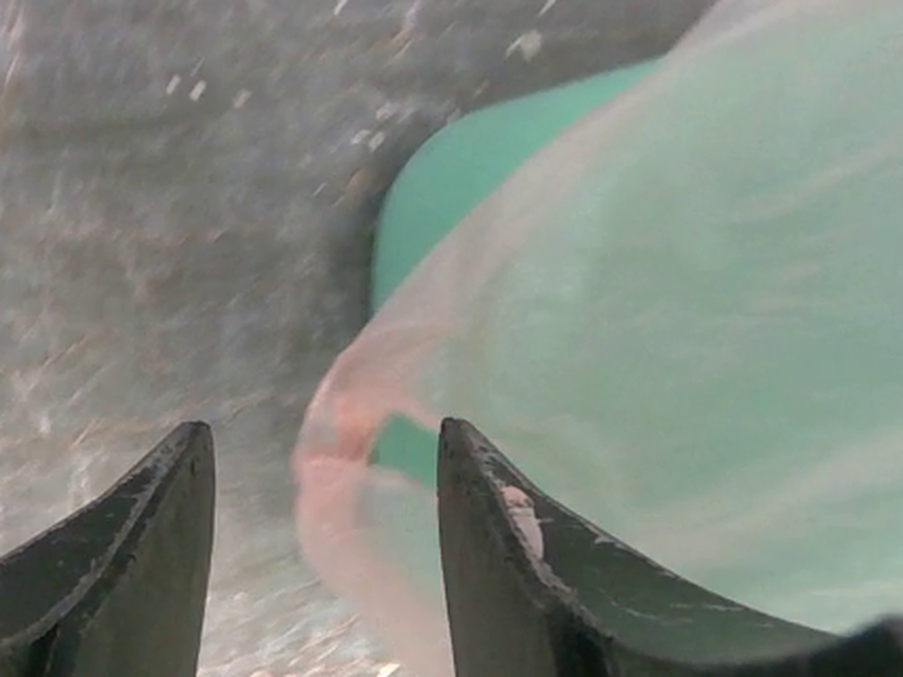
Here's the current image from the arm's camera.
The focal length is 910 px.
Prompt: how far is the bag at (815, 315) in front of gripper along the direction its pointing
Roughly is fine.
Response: 7 mm

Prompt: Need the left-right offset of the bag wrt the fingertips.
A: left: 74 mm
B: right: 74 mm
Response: B

